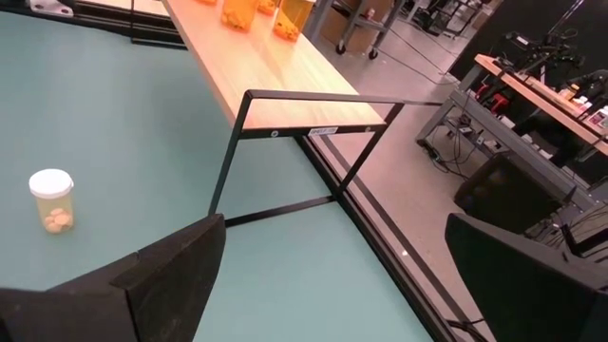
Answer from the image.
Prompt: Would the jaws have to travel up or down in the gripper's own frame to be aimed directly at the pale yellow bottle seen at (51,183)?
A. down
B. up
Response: A

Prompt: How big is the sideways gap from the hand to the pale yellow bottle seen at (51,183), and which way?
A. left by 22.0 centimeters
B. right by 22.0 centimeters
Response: A

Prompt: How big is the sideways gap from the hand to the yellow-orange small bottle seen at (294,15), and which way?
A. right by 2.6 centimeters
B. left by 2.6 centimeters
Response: B

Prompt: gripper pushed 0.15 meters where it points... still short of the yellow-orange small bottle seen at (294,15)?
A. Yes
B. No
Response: A

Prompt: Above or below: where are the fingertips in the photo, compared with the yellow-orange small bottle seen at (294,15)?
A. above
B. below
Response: B

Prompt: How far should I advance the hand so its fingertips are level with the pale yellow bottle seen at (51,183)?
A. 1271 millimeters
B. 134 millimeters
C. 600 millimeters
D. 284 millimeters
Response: B

